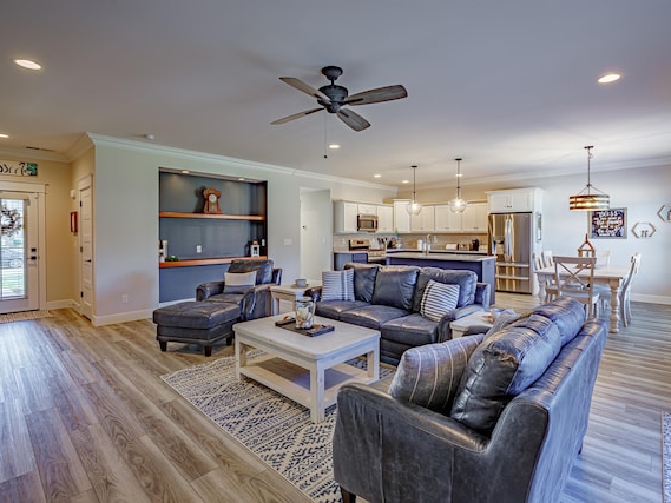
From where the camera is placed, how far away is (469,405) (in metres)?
1.35

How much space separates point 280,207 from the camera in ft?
24.1

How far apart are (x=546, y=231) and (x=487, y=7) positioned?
6.71 m

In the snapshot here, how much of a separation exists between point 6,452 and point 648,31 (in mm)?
4956

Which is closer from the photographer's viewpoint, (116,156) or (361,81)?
(361,81)

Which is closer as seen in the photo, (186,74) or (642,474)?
(642,474)

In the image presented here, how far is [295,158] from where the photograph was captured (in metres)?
6.49

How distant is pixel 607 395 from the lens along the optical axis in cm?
291

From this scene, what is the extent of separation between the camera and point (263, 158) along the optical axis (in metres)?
6.50

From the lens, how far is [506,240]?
7.78 metres

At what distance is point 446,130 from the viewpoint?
4684 mm

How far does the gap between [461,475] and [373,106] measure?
11.6ft

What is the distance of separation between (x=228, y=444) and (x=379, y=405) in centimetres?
132

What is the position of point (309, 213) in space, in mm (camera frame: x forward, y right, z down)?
(9321, -659, -971)

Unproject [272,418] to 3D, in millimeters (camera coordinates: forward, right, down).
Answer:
(2636, -451, 1214)

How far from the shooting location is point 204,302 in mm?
4458

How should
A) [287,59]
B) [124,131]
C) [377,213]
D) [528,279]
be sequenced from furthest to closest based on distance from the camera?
[377,213] → [528,279] → [124,131] → [287,59]

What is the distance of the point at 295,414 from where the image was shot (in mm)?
2701

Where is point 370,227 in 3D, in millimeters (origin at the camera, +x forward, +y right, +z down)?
(9100, 899, -595)

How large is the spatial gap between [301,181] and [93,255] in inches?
160

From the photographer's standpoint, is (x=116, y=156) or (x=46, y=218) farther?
(x=46, y=218)

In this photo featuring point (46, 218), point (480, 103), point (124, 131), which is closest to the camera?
point (480, 103)

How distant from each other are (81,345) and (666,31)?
20.2ft
